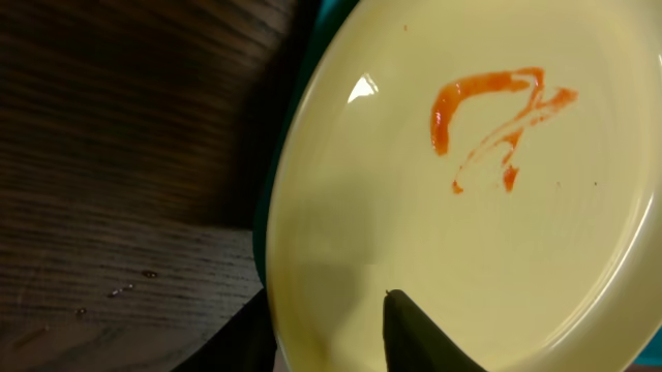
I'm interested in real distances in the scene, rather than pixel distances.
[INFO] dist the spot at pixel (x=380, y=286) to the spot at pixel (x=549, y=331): 9.7 centimetres
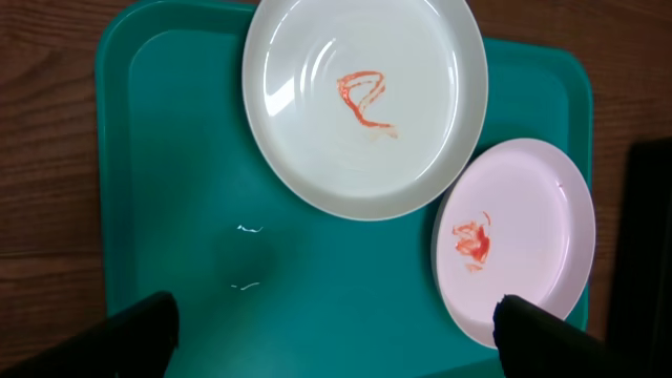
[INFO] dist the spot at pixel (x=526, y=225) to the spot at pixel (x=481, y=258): 6.0 centimetres
